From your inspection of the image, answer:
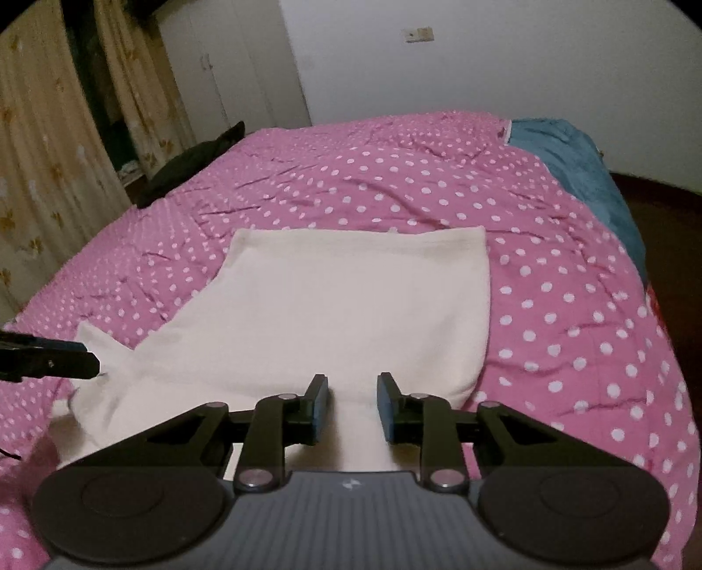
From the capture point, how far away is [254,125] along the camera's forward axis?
1.830 meters

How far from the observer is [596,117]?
1.316 m

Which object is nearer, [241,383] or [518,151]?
[241,383]

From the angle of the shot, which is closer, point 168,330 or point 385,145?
point 168,330

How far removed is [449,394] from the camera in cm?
17.4

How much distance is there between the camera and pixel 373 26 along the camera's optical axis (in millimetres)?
1481

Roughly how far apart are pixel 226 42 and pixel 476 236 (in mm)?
2131

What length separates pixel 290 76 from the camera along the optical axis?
1.800 metres

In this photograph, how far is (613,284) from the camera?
0.743ft

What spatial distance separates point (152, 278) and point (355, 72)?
204.9cm

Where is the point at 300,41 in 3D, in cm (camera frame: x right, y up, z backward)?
(-34.6, 178.8, -167.7)

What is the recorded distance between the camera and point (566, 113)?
55.51 inches

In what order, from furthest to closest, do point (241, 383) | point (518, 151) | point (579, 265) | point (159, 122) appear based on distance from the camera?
point (159, 122) > point (518, 151) > point (579, 265) > point (241, 383)

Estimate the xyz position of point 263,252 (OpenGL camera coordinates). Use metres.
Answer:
(-0.097, 0.057, -0.354)

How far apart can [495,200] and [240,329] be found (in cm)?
29.8

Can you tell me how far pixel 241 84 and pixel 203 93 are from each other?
1.121ft

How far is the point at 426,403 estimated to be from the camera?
9.2 cm

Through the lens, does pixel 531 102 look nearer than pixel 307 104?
Yes

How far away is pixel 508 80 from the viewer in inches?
56.73

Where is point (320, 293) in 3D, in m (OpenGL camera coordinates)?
(-0.027, 0.009, -0.283)

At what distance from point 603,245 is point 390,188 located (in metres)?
0.257

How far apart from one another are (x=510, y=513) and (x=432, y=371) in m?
0.156

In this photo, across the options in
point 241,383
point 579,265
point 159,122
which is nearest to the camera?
point 241,383
